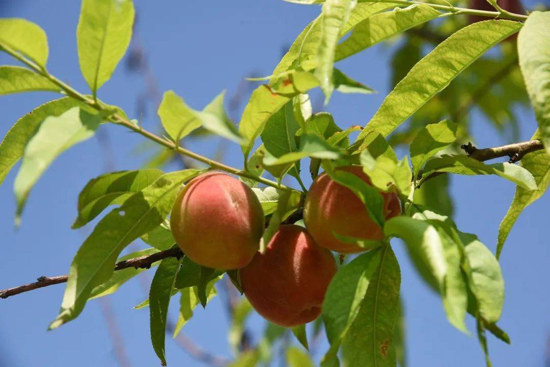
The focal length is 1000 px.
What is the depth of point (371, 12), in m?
0.65
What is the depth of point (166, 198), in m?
0.63
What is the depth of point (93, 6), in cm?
56.8
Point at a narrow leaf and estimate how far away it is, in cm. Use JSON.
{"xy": [438, 71], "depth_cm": 64.2}
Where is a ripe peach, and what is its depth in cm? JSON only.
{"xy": [289, 278], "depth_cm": 63.7}
